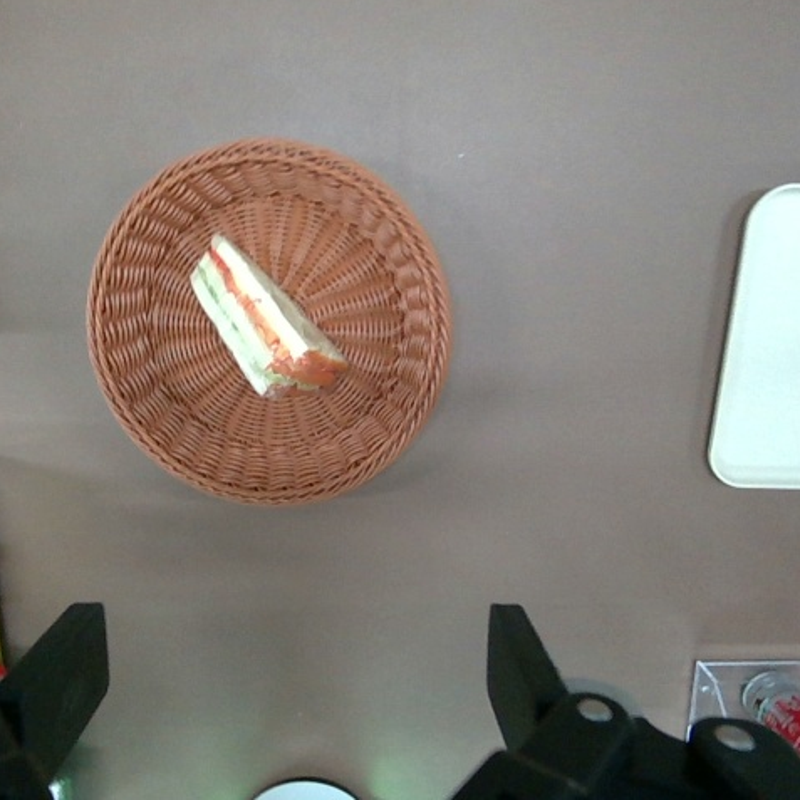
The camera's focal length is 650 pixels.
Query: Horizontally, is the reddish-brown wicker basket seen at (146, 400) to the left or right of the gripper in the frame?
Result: Left.
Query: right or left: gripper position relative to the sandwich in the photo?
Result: Right.
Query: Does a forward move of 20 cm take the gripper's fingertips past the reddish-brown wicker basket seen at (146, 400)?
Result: No.
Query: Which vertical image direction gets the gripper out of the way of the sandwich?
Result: Down.
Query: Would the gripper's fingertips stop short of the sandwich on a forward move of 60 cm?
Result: No.
